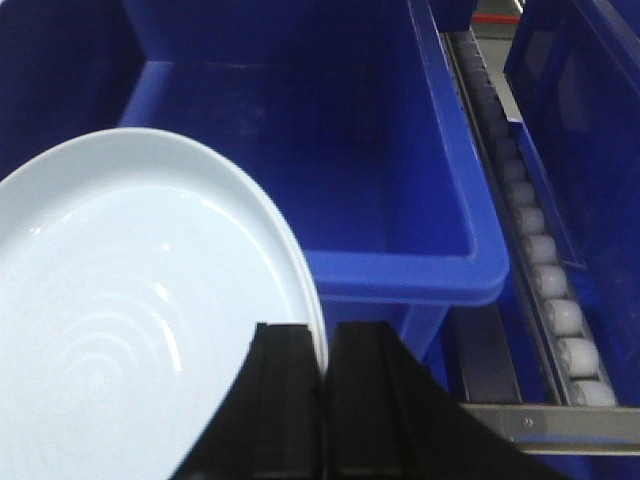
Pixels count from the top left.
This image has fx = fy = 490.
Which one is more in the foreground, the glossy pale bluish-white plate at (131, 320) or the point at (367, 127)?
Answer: The glossy pale bluish-white plate at (131, 320), I think.
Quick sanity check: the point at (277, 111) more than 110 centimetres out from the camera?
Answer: No
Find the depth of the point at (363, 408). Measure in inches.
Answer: Roughly 3.3 inches.
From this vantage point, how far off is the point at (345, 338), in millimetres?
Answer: The camera is 104 millimetres from the point at (345, 338).
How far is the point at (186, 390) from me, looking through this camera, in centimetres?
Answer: Estimated at 14.1 centimetres.
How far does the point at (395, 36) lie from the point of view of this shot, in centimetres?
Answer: I'd estimate 45.2 centimetres.
